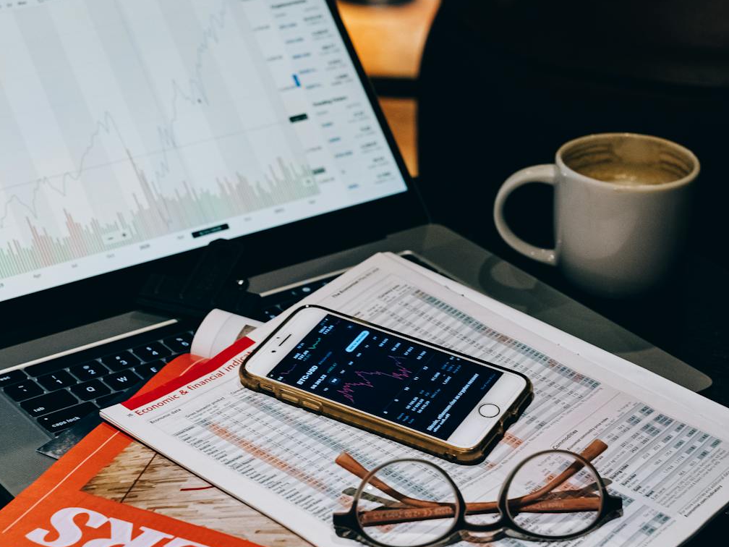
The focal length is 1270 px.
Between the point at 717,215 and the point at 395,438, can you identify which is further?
the point at 717,215

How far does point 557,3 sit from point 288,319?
0.47m

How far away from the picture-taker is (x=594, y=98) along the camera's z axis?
103cm

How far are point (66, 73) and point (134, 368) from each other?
221 mm

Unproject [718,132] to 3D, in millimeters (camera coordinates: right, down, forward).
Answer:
(282, -113, 1001)

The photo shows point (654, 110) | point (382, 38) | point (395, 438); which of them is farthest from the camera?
point (382, 38)

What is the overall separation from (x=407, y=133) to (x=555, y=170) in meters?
1.86

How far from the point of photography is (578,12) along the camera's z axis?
1087 millimetres

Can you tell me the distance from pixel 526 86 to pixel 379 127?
15cm

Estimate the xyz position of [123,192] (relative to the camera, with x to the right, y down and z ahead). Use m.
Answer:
(-0.17, -0.06, 0.89)

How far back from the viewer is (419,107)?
1.21 metres

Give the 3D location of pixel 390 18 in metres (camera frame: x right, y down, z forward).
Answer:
(0.08, -0.80, 3.98)

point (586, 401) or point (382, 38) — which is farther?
point (382, 38)

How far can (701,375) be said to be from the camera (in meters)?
0.82

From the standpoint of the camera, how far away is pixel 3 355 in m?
0.84

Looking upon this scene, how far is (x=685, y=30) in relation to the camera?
3.48 feet

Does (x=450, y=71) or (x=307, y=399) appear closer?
(x=307, y=399)

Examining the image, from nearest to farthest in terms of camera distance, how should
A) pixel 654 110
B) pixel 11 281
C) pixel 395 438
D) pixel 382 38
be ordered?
pixel 395 438
pixel 11 281
pixel 654 110
pixel 382 38

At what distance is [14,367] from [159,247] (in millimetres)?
136

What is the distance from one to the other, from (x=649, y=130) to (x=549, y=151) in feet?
0.28

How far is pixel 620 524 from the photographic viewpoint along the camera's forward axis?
64 centimetres

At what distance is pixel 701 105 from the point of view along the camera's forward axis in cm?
100

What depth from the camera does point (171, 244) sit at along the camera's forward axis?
91cm
